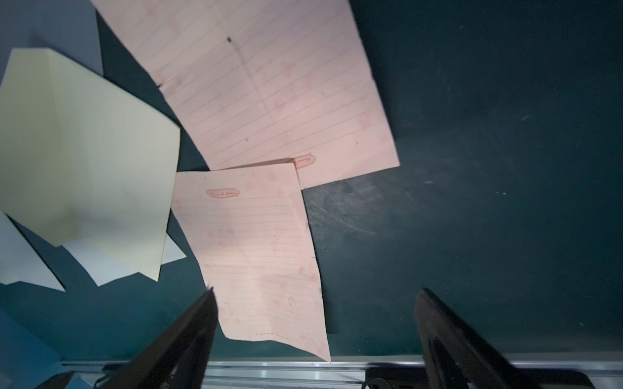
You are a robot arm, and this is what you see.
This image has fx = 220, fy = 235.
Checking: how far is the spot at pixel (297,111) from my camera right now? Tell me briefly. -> 148 mm from the camera.
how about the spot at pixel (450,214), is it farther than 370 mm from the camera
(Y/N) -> N
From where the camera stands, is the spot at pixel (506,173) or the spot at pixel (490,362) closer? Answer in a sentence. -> The spot at pixel (490,362) is nearer.
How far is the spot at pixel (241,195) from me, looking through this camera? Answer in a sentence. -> That's 190 mm.
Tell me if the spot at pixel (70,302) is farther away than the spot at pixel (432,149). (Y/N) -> Y
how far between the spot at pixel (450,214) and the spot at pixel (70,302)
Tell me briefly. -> Roughly 601 mm in a straight line.
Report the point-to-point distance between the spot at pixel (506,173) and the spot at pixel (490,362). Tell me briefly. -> Close to 116 mm.
